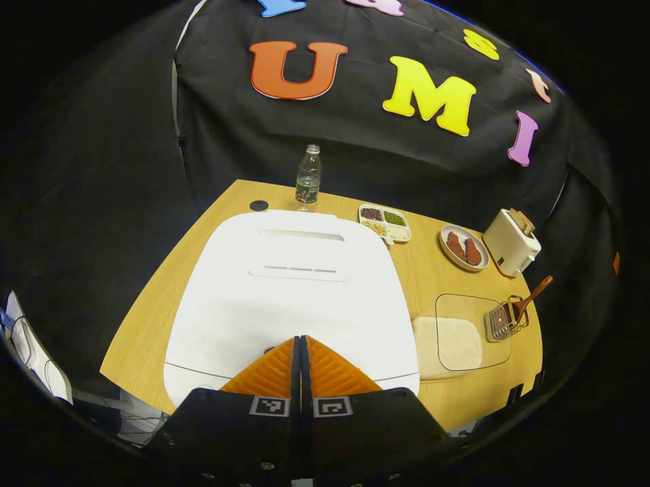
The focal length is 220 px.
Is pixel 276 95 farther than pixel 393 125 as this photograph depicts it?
No

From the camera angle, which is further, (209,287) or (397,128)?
(397,128)

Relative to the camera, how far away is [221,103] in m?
0.521

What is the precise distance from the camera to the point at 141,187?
520 millimetres

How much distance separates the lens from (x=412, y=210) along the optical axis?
0.816m

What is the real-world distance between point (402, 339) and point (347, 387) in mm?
100

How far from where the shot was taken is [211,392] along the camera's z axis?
6.3 centimetres

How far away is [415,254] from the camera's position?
54.0cm

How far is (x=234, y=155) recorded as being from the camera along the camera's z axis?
2.224ft

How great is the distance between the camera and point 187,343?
0.130 metres

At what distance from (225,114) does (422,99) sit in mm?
670

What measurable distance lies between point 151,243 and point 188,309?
0.733 meters

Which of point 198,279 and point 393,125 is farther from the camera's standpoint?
point 393,125

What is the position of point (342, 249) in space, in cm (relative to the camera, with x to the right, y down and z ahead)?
(2.0, 0.7, 24.1)

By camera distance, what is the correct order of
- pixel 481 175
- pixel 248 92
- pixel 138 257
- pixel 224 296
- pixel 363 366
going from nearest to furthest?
pixel 363 366 < pixel 224 296 < pixel 248 92 < pixel 138 257 < pixel 481 175

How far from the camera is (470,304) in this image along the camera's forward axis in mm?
339

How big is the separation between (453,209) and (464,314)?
583mm

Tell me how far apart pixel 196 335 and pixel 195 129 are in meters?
0.809

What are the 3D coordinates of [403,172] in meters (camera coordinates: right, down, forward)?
(0.291, -0.292, 0.717)

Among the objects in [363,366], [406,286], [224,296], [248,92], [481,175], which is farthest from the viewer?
[481,175]

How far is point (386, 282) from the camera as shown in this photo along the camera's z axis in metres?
0.213

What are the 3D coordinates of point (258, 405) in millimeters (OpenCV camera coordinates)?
(-25, 75, 61)

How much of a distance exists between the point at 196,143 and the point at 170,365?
0.828 meters
